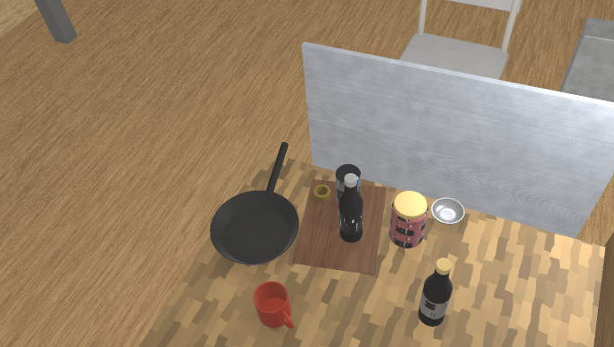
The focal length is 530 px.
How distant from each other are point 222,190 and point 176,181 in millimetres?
254

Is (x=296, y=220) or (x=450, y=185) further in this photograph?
(x=450, y=185)

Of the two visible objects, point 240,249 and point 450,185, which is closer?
point 240,249

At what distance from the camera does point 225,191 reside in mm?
2570

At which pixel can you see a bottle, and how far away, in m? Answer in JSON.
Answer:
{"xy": [435, 295], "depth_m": 1.120}

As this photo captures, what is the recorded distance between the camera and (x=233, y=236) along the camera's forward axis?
4.673 ft

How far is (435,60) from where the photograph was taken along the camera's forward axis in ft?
7.810

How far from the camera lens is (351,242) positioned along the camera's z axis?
138.9 cm

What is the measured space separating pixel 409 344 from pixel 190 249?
4.548ft

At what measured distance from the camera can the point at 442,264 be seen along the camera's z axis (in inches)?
42.21

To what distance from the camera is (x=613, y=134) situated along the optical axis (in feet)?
4.866

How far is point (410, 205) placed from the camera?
128.3 centimetres

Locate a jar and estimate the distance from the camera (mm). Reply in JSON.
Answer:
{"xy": [408, 219], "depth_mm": 1275}

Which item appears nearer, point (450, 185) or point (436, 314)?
point (436, 314)

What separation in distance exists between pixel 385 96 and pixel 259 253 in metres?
0.684

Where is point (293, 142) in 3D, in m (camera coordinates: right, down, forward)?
(-0.071, -0.162, 2.754)

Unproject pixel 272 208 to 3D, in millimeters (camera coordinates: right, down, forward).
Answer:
(-98, 100, 1477)

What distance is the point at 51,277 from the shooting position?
2313 mm

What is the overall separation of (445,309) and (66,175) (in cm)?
221.8
